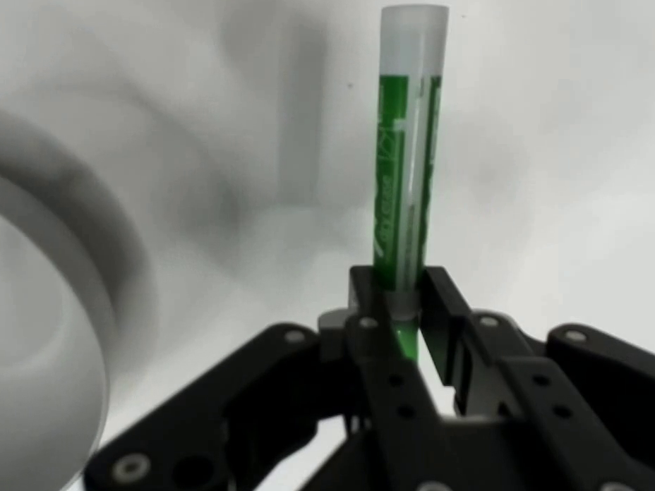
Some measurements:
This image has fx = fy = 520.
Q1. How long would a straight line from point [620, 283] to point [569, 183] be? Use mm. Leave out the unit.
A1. 66

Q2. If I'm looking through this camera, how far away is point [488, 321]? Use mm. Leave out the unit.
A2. 130

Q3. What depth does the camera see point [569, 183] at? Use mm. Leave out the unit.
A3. 253

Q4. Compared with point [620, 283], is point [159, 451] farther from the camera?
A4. No

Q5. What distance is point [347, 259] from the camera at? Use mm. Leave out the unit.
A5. 260

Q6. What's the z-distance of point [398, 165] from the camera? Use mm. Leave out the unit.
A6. 147

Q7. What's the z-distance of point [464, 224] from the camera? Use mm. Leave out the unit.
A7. 257

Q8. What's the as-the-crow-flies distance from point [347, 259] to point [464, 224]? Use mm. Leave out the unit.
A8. 59

